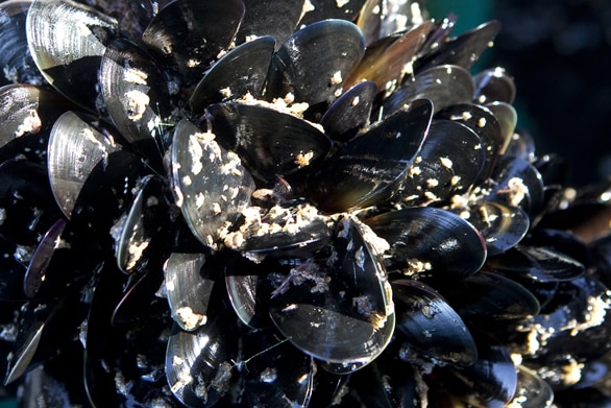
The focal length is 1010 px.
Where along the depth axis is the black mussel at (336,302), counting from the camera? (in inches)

15.3 inches

